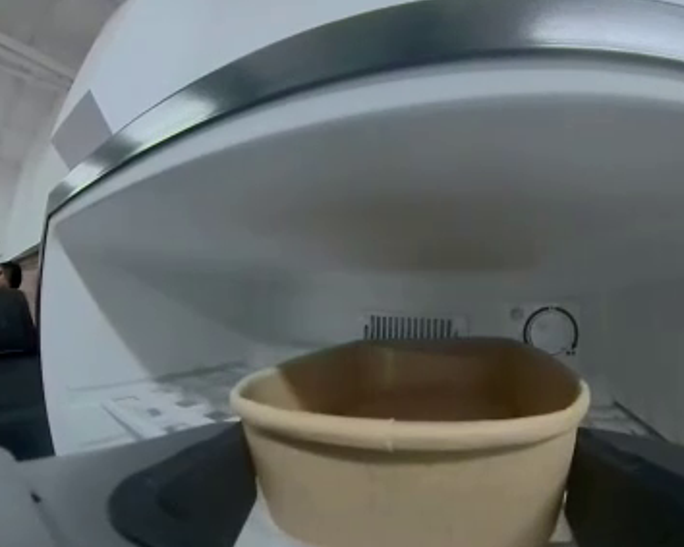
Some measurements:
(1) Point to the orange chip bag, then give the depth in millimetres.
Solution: The camera can't see the orange chip bag from here.
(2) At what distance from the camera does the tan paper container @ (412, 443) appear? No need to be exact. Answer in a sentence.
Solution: I'd estimate 52 mm.
